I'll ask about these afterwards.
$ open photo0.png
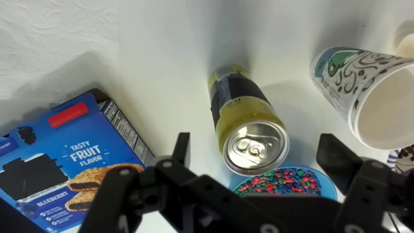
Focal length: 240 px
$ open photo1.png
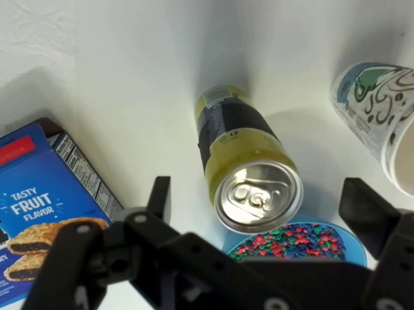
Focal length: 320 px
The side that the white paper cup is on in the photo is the right.
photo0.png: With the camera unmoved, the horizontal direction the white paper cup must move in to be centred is left.
